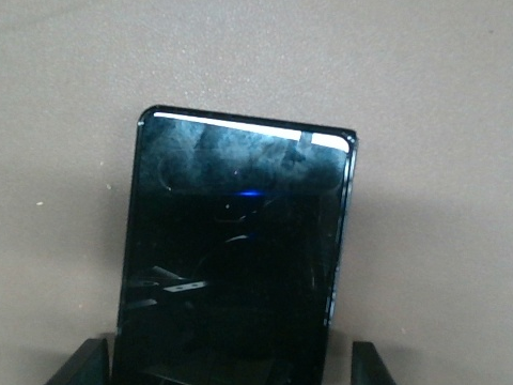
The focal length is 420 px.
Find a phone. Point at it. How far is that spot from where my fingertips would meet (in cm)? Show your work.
Where the fingertips would meet: pixel (234, 351), depth ≈ 16.4 cm
Phone: pixel (241, 198), depth ≈ 13.3 cm
Forward = object depth − fingertip depth = 13.3 − 16.4 = -3.1 cm
Right of the fingertips ≈ 0.4 cm
Down from the fingertips ≈ -6.0 cm
Straight-line distance = √(forward² + right² + down²) = √((-3.1)² + 0.4² + (-6.0)²) = 6.8 cm
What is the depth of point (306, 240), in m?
0.134
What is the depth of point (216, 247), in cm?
13.5
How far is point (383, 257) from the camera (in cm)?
14.5
